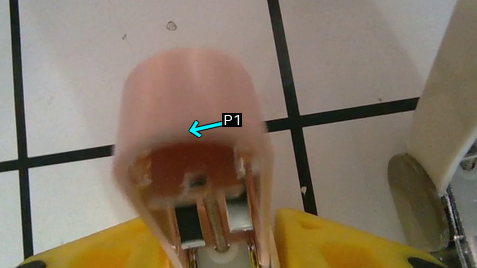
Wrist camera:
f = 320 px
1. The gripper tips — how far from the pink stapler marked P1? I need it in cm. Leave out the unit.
5.1
